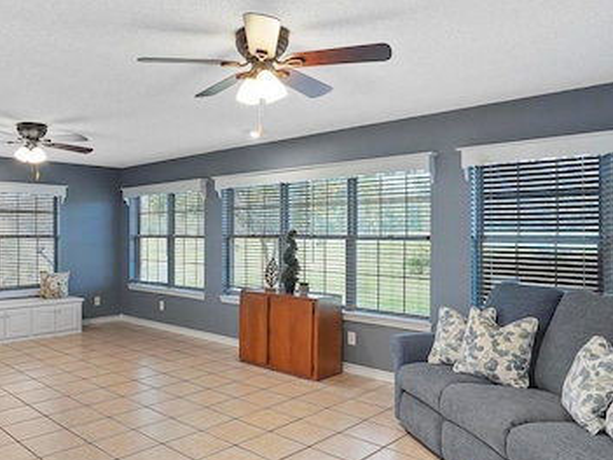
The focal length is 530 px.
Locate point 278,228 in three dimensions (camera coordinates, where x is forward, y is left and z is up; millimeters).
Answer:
(6275, 363, 21)

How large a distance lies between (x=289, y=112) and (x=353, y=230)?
1520 mm

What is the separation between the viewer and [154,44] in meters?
2.83

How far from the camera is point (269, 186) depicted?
6.32m

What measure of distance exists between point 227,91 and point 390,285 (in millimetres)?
2572

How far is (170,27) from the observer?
259 centimetres

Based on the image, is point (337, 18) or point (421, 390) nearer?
point (337, 18)

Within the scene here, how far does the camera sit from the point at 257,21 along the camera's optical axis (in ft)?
7.64

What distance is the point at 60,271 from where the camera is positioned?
7.48 m

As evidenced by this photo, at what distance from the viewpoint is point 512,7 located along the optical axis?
8.72 ft

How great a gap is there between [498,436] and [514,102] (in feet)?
8.91

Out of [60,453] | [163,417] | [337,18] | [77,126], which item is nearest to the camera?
[337,18]

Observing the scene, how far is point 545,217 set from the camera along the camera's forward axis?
4444 millimetres

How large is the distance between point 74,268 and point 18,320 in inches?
52.9

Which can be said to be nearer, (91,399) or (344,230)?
(91,399)

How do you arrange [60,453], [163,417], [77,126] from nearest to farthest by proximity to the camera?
1. [60,453]
2. [163,417]
3. [77,126]

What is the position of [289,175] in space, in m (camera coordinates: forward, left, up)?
(6.00, 0.23, 0.61)

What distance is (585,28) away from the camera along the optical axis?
9.87ft

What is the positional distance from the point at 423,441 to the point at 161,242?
521cm

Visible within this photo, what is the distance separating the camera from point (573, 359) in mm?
3412

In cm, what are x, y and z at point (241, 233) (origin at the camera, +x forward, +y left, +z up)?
(667, 85, -4)

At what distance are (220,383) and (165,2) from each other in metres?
3.68

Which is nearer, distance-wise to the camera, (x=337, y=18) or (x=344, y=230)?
(x=337, y=18)
